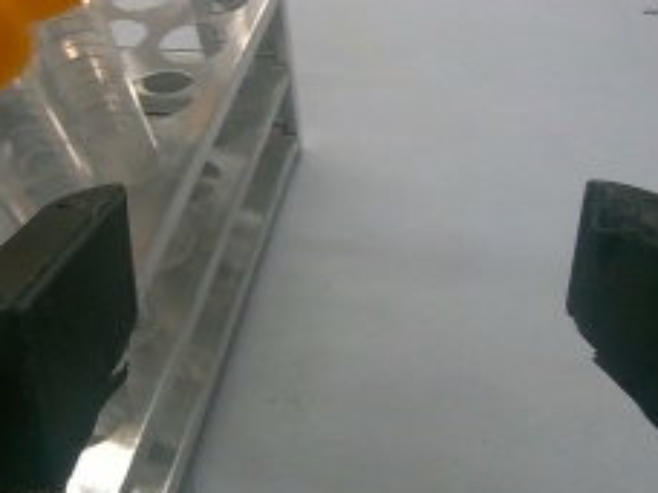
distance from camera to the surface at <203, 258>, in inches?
Looks like 6.4 in.
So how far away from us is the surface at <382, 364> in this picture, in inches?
It's 7.4 in away.
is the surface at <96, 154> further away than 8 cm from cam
Yes.
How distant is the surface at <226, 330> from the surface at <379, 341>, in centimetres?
4.6 cm or so.
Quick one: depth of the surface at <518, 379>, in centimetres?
About 18.3 cm from the camera.
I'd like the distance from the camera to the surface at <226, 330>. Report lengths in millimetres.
Approximately 184 mm.
